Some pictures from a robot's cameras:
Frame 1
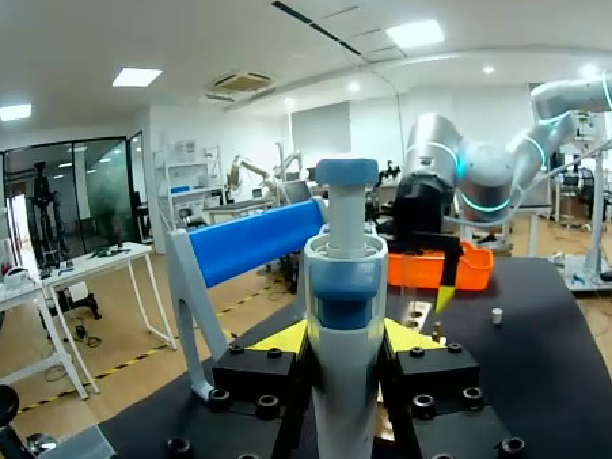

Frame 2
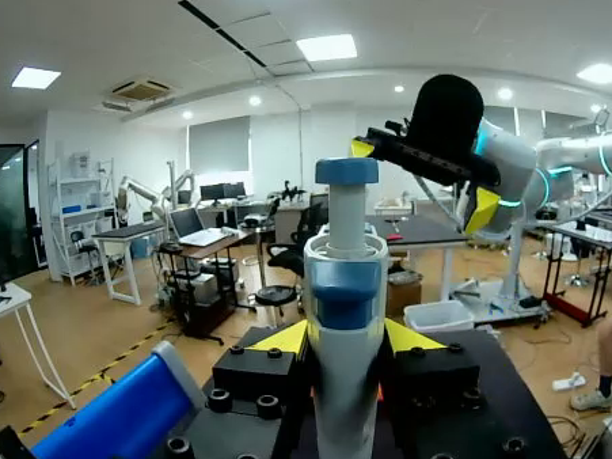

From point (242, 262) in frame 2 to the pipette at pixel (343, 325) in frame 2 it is 4.03 m.
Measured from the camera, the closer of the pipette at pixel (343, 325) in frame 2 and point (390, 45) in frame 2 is the pipette at pixel (343, 325) in frame 2.
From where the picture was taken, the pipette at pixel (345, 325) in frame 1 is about 0.08 m away.
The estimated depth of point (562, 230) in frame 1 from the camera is 2.97 m.
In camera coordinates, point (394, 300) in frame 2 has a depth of 2.25 m.
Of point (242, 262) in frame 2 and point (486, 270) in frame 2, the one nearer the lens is point (486, 270) in frame 2.
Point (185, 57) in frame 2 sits 2.61 m from the camera.
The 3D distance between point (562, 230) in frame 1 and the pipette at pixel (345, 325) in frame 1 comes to 4.69 m.
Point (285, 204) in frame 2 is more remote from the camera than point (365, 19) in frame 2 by 2.41 m.
